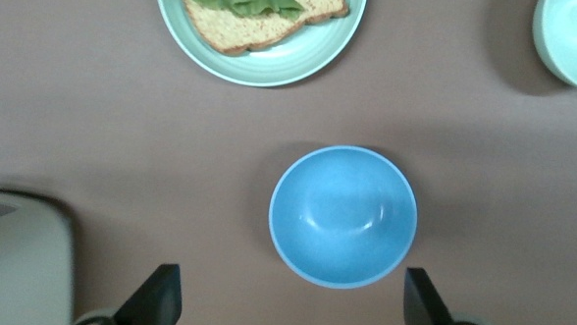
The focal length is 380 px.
Question: Would advancing the gripper 11 cm along its pointing direction leave the fingertips short of the point level with the blue bowl at pixel (343, 213)?
1. No
2. Yes
Answer: 2

Question: Could the fingertips reach the green plate at pixel (308, 50) by traveling at most 16 cm in a straight line?
1. No
2. Yes
Answer: 1

Question: Which side of the gripper jaws is the blue bowl at pixel (343, 213) on in the image, right or left?
1. left
2. right
Answer: 2

Question: Which direction on screen, down or up, brings the green plate at pixel (308, 50) to the blue bowl at pixel (343, 213)?
1. down
2. up
Answer: 1

